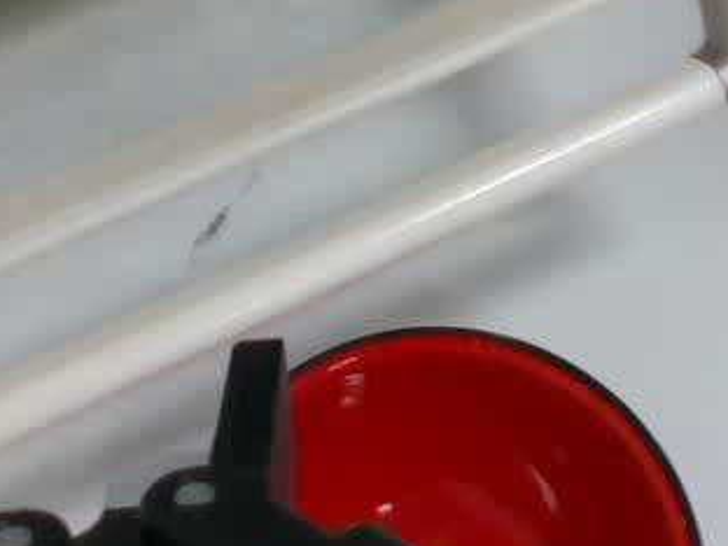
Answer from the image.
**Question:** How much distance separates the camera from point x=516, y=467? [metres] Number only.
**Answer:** 0.471

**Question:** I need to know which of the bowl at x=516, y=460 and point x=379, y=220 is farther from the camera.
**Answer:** bowl at x=516, y=460

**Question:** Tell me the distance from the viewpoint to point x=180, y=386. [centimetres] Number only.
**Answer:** 51.1

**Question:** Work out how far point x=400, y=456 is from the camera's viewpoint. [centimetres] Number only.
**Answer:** 46.8

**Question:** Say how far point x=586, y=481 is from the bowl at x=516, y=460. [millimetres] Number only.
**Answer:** 24

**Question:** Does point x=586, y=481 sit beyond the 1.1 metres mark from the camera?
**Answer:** nope

